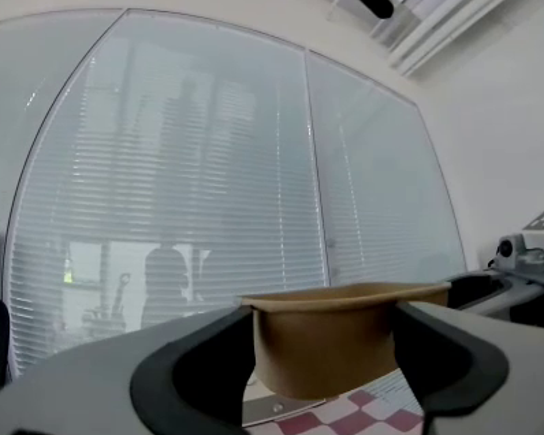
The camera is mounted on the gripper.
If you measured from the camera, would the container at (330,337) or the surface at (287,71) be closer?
the container at (330,337)
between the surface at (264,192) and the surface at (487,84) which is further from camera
the surface at (487,84)
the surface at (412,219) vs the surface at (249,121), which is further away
the surface at (412,219)
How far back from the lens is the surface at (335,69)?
112.5 centimetres
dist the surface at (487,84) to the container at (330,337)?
216.4 centimetres
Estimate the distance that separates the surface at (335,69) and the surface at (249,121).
80.9 centimetres
